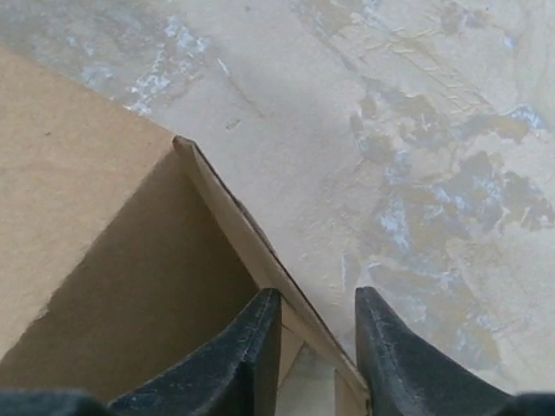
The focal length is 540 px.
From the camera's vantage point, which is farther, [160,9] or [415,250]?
[160,9]

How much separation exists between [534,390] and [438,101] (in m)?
0.166

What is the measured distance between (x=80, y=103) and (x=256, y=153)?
18.1 centimetres

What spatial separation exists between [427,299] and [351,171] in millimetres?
80

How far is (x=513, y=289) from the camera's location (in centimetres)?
27.7

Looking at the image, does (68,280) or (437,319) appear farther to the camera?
(437,319)

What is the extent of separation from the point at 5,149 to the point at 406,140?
0.223 meters

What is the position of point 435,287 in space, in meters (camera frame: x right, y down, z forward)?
(0.084, 0.042, 0.279)

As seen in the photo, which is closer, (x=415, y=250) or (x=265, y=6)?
(x=415, y=250)

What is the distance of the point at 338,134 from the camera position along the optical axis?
0.303m

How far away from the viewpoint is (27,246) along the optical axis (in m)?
0.113

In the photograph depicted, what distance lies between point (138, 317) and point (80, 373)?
0.062 ft

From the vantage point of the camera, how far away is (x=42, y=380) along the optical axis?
118 millimetres

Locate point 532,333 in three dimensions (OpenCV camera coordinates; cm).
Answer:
(13.5, 6.6, 27.1)

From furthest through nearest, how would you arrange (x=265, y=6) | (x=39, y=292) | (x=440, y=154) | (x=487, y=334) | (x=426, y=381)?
1. (x=265, y=6)
2. (x=440, y=154)
3. (x=487, y=334)
4. (x=39, y=292)
5. (x=426, y=381)

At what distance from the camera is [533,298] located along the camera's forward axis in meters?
0.275

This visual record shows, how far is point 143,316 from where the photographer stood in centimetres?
14.0

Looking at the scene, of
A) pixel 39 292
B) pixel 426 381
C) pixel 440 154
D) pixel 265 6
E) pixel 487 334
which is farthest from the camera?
pixel 265 6

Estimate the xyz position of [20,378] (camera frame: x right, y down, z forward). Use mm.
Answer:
(-52, 35, 112)

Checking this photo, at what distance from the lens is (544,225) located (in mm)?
285

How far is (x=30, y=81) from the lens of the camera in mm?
127

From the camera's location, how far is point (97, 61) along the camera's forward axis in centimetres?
31.9

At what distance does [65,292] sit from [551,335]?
251 millimetres
